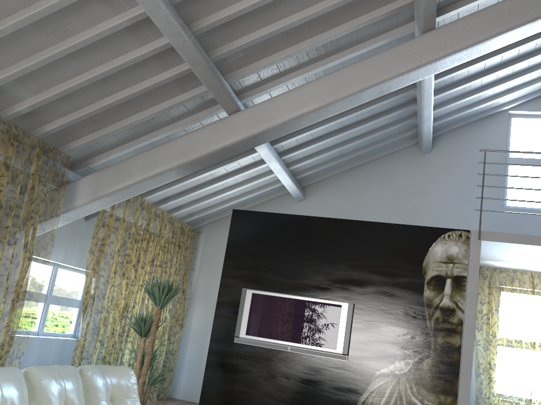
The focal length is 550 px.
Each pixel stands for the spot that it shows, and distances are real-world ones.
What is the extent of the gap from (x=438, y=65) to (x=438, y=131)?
10.2 ft

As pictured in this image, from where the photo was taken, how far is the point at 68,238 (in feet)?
22.9

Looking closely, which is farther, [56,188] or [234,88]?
[56,188]

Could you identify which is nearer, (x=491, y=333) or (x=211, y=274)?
(x=211, y=274)

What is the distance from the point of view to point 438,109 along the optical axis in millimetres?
7323

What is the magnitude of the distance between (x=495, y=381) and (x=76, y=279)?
356 inches

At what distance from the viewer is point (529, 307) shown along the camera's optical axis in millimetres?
12088

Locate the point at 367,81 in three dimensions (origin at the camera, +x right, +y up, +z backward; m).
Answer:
(0.91, 1.13, -5.15)

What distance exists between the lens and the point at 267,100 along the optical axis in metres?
5.38

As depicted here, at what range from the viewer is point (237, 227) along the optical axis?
6832mm

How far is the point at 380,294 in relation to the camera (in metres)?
6.15

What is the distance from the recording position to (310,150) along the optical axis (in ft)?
24.5

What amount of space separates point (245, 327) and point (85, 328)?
10.4m

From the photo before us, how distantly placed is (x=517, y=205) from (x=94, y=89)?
19.4 feet

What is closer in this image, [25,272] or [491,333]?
[491,333]

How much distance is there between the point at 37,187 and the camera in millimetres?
10114

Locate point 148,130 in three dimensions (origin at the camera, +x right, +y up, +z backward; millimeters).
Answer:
(-1295, 758, -5801)

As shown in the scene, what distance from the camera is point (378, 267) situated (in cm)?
624

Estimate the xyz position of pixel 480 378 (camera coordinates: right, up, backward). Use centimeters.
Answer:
(437, -368, -1138)

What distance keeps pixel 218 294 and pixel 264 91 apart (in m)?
2.55

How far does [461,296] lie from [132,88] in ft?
13.2

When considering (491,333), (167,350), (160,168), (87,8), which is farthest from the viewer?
(167,350)

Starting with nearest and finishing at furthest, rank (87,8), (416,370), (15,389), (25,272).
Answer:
(15,389)
(87,8)
(416,370)
(25,272)
